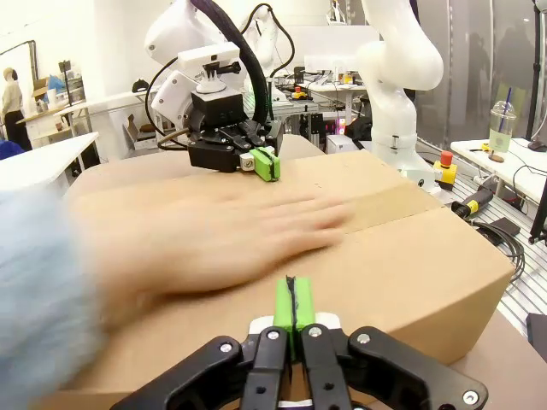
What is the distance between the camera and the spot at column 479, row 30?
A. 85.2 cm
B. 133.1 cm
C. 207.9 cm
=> C. 207.9 cm
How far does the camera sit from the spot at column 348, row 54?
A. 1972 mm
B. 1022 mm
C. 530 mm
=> A. 1972 mm
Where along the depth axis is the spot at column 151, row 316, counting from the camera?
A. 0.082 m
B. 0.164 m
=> B. 0.164 m
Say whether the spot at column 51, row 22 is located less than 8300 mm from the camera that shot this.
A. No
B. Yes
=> B. Yes
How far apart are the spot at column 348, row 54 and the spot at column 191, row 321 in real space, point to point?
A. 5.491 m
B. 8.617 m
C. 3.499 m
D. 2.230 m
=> D. 2.230 m
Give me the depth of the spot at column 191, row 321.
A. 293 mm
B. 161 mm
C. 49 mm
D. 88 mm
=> B. 161 mm
